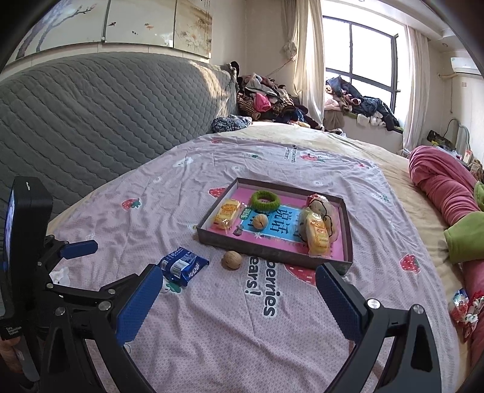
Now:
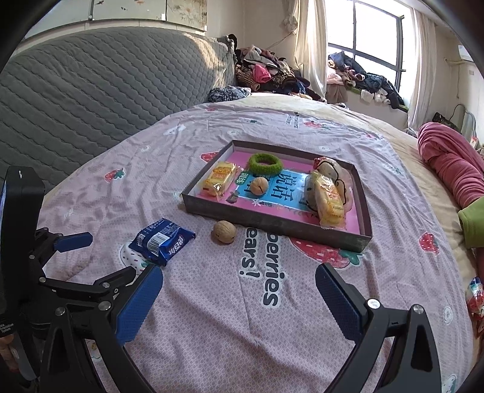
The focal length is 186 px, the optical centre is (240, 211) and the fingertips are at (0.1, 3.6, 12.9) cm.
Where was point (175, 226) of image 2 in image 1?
[192, 255]
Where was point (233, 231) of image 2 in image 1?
[239, 259]
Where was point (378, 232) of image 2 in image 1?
[361, 257]
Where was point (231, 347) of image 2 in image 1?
[240, 346]
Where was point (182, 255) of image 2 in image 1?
[199, 278]
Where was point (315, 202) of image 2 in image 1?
[306, 235]
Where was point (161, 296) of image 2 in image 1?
[184, 309]
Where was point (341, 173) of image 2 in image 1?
[329, 209]
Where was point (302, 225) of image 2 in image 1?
[295, 254]
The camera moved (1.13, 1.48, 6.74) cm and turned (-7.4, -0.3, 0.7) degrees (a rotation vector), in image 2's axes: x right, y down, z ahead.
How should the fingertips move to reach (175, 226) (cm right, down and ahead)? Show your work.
In image 1: (192, 255)
Lens distortion: too large to triangulate
Estimated depth ≈ 24.7 cm
Right of the camera ≈ -9.0 cm
Down from the camera ≈ 2.1 cm
Offset = (right, down, depth) − fingertips = (-9.0, 2.1, 24.7) − (0.1, 3.6, 12.9) = (-9.1, -1.5, 11.8) cm
Between the fingers? no
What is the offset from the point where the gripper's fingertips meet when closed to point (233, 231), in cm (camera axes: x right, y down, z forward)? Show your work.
In image 1: (239, 259)
Lens distortion: small
Without the rotation = (239, 259) rotated by (7.4, 0.3, -0.7) degrees = (240, 234)
Parallax in x = 240 − 233 = 7 px, too small to triangulate
Estimated depth ≈ 25.0 cm
Right of the camera = (x − centre x) × depth ÷ focal length = (233 − 240) × 25.0 ÷ 186 = -0.9 cm
Down from the camera = (y − centre y) × depth ÷ focal length = (231 − 211) × 25.0 ÷ 186 = 2.7 cm
Offset = (right, down, depth) − fingertips = (-0.9, 2.7, 25.0) − (0.1, 3.6, 12.9) = (-1.0, -0.9, 12.1) cm
Between the fingers? no
